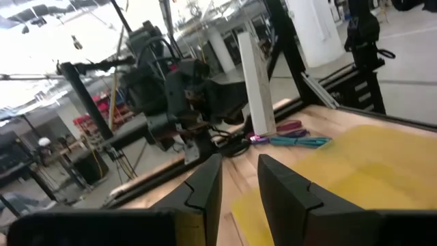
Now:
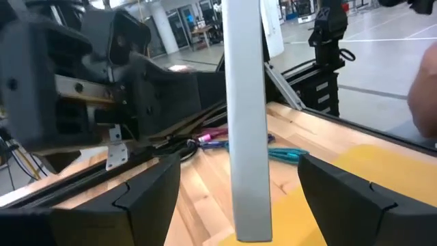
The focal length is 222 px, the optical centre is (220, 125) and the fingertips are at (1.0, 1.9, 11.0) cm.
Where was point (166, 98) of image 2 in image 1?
[222, 97]
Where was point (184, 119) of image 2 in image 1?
[231, 106]
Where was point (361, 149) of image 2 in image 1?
[360, 128]
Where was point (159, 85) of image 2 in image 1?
[218, 91]
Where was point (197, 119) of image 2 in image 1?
[238, 107]
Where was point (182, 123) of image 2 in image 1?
[231, 109]
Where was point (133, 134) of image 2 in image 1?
[207, 118]
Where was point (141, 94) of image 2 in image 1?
[210, 96]
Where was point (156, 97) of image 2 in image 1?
[217, 97]
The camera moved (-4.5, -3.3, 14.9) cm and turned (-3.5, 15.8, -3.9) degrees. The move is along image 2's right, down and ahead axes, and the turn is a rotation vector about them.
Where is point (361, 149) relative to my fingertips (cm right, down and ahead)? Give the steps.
In image 1: (360, 128)
Lens distortion: small
Without the rotation = (360, 128) rotated by (3.5, -15.8, 3.9) degrees = (285, 121)
Parallax in x = 285 - 361 = -76 px
Pixels from centre = 285 - 220 = 65 px
Depth = (focal length * move right - pixels from centre * move ahead) / parallax = (222 * (-4.5) - 65 * 14.9) / (-76) = (-999 - 968.5) / (-76) = -1967.5 / (-76) = 25.9 cm
Right of the camera: about 16.7 cm
Down from the camera: about 2.9 cm
Offset = (right, down, depth) - fingertips = (16.7, 2.9, 25.9) - (1.0, 1.9, 11.0) = (15.7, 1.0, 14.9) cm
Between the fingers? no
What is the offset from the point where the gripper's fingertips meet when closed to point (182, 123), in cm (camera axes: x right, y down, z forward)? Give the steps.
In image 1: (231, 109)
Lens distortion: small, but the parallax is too slight for a reliable depth
Depth: about 16.0 cm
Right of the camera = (x - centre x) * depth / focal length = (182 - 220) * 16.0 / 222 = -2.7 cm
Down from the camera = (y - centre y) * depth / focal length = (123 - 125) * 16.0 / 222 = -0.1 cm
Offset = (right, down, depth) - fingertips = (-2.7, -0.1, 16.0) - (1.0, 1.9, 11.0) = (-3.7, -2.0, 5.0) cm
Between the fingers? no
